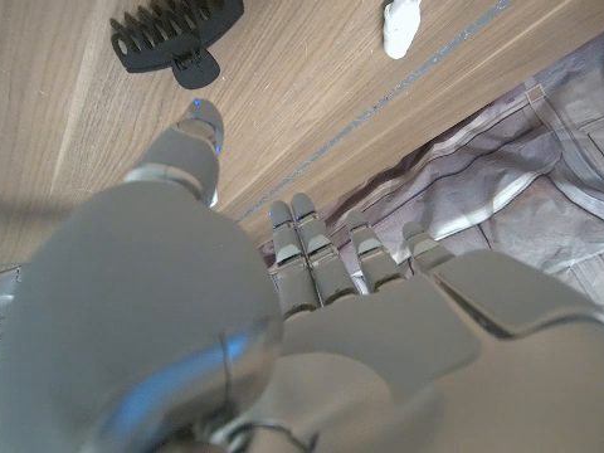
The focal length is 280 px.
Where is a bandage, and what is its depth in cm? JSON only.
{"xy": [400, 25], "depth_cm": 28.7}
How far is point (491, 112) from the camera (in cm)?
59.5
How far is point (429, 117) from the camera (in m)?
0.560
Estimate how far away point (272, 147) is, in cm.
47.6
